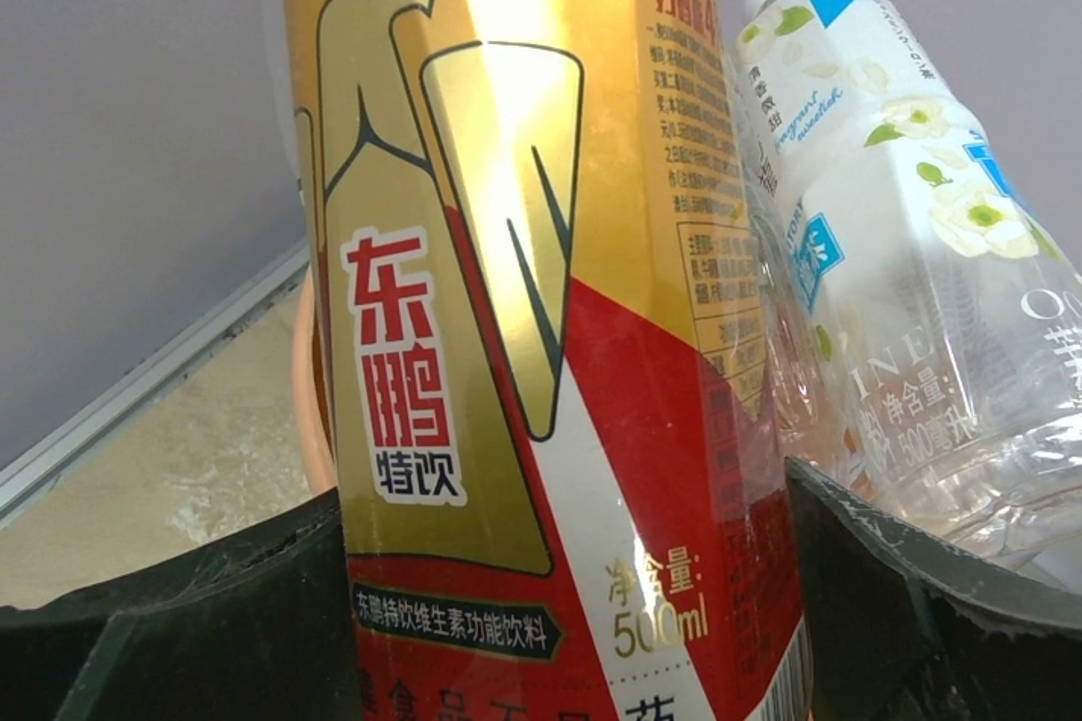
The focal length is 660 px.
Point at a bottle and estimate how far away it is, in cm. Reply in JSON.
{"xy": [1026, 436], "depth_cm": 13.5}
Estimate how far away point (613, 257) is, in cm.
8.0
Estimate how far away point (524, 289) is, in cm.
7.8
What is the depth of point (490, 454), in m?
0.078
